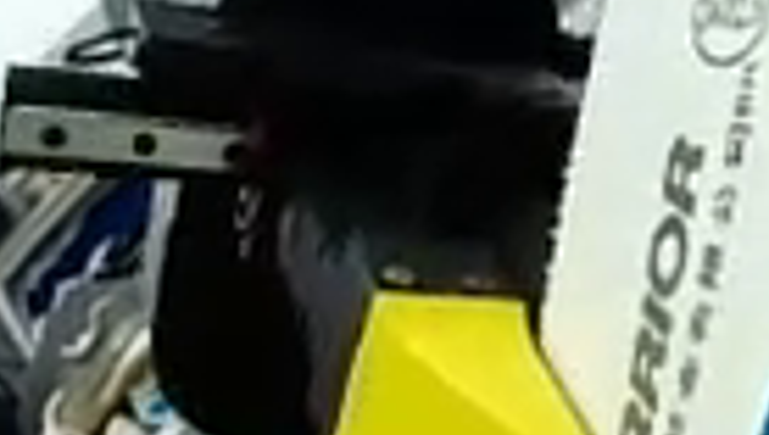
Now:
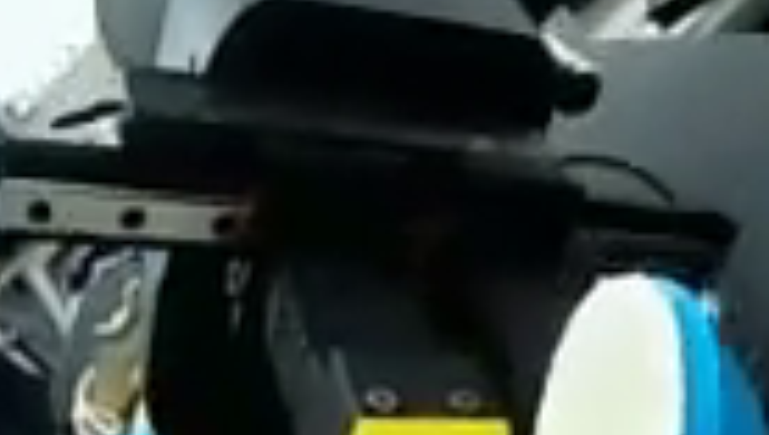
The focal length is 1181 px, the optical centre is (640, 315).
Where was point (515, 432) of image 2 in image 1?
moved
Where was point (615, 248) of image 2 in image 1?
moved
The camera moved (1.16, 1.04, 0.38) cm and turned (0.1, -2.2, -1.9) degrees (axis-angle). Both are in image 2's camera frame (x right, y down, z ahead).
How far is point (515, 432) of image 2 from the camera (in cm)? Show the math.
Same point in image 1: it moved, so can't triangulate
Depth by eye ≈ 15.7 cm
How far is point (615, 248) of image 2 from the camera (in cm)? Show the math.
Same point in image 1: it moved, so can't triangulate
Depth by eye ≈ 21.6 cm
